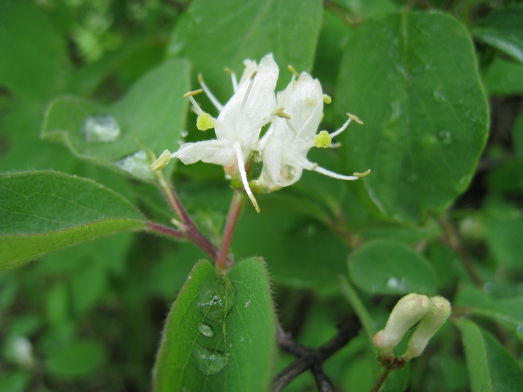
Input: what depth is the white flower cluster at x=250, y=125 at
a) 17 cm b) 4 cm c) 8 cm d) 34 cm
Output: c)
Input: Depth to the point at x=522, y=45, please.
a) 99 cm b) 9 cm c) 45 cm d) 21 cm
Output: b)
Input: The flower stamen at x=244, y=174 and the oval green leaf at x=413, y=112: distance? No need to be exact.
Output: 3 cm
